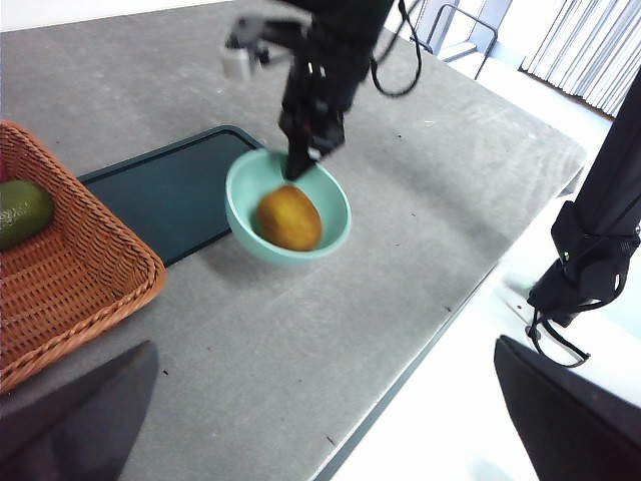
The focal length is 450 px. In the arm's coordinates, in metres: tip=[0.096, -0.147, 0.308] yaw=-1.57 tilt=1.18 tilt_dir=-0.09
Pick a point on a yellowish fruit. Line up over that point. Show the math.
Yellowish fruit: pixel (288, 218)
Where the gripper would land: below the picture
Gap right in the picture ≈ 0.002 m
Gap up in the picture ≈ 0.293 m
Picture right, in the arm's axes = (cos(yaw), sin(yaw)) = (cos(-1.57), sin(-1.57)) = (0.001, -1.000)
Picture up, in the arm's axes = (-sin(yaw), cos(yaw)) = (1.000, 0.001)
Move = gap right × picture right + gap up × picture up = 0.002 × (0.001, -1.000) + 0.293 × (1.000, 0.001) = (0.293, -0.002) m
Goal = tip + move = (0.096, -0.147) + (0.293, -0.002) = (0.389, -0.149) m
Length of the move = √(0.293² + (-0.002)²) = 0.293 m
Lined up already (within 0.02 m)? 0.293 ≥ 0.02, so no
